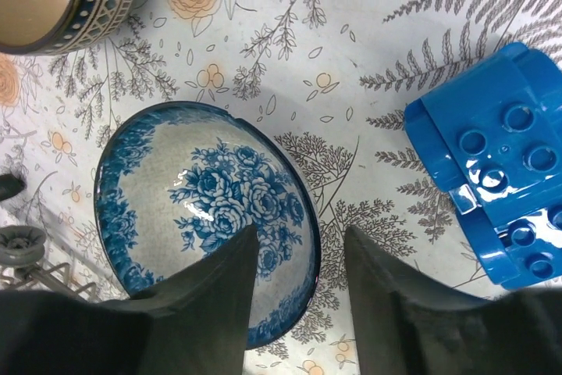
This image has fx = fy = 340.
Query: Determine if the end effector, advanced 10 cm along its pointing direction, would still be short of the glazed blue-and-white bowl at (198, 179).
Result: no
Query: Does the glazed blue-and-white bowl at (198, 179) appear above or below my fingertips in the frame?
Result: above
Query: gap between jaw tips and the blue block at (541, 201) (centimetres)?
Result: approx. 9.4 cm
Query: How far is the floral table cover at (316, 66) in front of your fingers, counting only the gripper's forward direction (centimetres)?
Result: approx. 7.7 cm
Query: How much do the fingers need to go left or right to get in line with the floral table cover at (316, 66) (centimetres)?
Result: 0.8 cm right
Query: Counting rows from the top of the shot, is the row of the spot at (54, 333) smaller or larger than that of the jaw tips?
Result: larger
